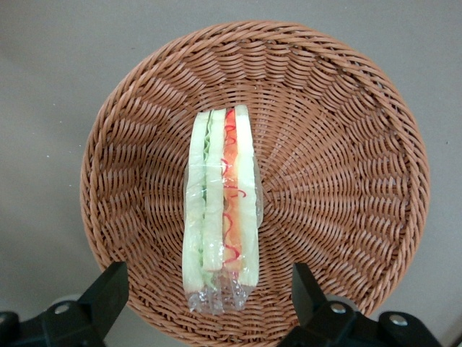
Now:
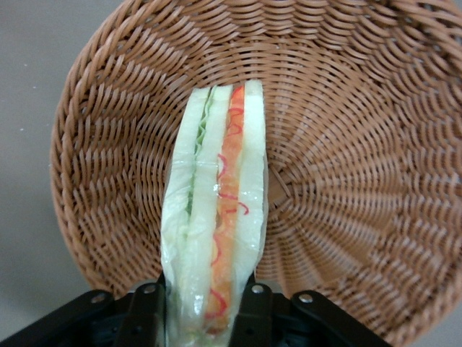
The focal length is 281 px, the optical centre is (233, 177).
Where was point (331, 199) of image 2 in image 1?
[303, 202]
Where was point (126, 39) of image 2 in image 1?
[143, 86]
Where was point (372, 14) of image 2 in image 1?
[320, 66]
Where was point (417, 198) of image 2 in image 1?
[369, 198]
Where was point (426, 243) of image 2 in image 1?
[377, 233]
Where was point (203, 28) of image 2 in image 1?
[199, 76]
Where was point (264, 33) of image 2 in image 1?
[245, 78]
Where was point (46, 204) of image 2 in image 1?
[66, 218]
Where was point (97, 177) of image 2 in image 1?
[115, 192]
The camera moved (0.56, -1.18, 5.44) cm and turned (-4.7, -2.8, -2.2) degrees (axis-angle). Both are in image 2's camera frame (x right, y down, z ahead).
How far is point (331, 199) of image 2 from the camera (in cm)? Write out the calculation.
Match in image 1: (303, 202)
Lens distortion: small
With the camera's turn undone = (303, 202) rotated by (4.7, 2.8, 2.2) degrees = (317, 182)
Parallax in y = 182 - 199 = -17 px
Pixels from centre = 182 - 177 = 5 px
Depth = (focal length * move down - pixels from centre * move ahead) / parallax = (281 * (-1.18) - 5 * 5.44) / (-17) = (-331.58 - 27.2) / (-17) = -358.78 / (-17) = 21.1 cm
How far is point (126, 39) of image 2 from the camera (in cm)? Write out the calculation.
Match in image 1: (143, 86)
Lens distortion: small
With the camera's turn undone = (143, 86) rotated by (4.7, 2.8, 2.2) degrees = (159, 58)
Parallax in x = 159 - 126 = 33 px
Pixels from centre = 159 - 233 = -74 px
Depth = (focal length * move right - pixels from centre * move ahead) / parallax = (281 * 0.56 - (-74) * 5.44) / 33 = (157.36 - (-402.56)) / 33 = 559.92 / 33 = 17.0 cm
